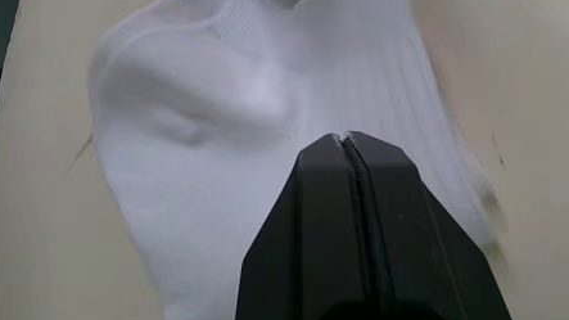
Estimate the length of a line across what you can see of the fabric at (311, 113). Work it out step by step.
Real size ≈ 9.1 cm
Edges: (113, 193), (429, 67)
Size in the image = √((429 − 113)² + (193 − 67)²) = 340 px
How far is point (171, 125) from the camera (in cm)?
13.9
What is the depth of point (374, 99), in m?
0.137
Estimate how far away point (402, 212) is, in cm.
6.7
